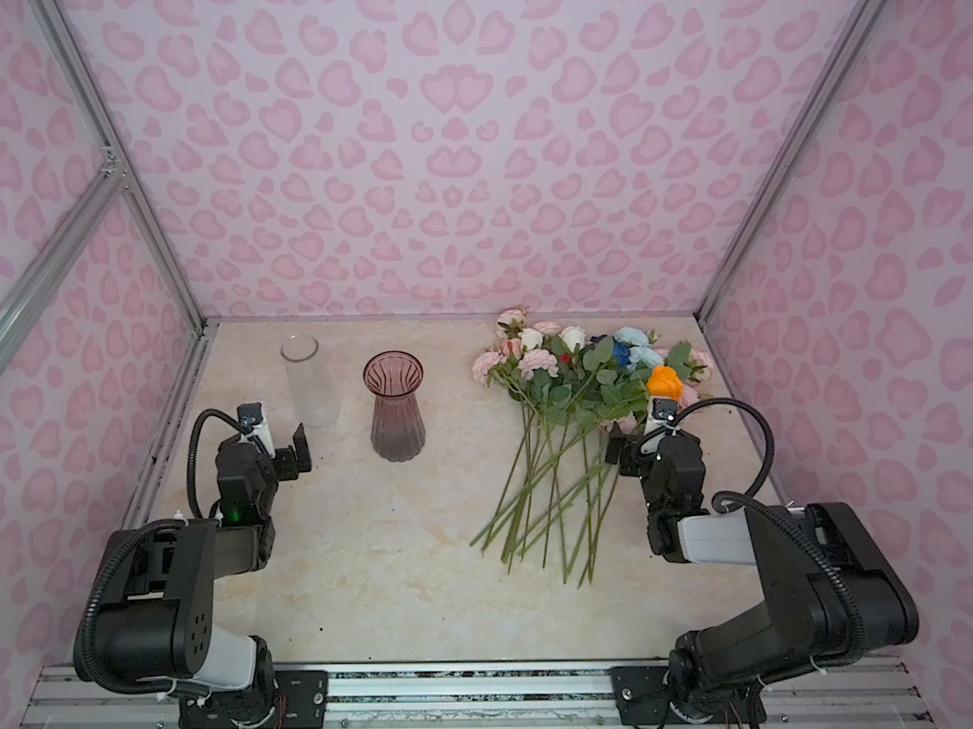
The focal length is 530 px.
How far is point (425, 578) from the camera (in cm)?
86.1
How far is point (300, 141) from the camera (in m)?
0.953
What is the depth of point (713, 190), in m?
1.030
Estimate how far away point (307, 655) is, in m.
0.794
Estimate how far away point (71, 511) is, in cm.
84.7
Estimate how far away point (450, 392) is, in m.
1.101
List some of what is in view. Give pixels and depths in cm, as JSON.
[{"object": "aluminium frame corner post", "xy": [69, 56], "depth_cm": 80.7}, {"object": "tall clear ribbed glass vase", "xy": [299, 348], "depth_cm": 92.1}, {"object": "aluminium frame post", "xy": [750, 234], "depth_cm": 106.6}]
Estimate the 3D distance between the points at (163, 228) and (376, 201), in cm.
43.7
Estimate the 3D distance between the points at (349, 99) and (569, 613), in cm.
91.2
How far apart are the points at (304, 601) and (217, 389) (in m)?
0.493
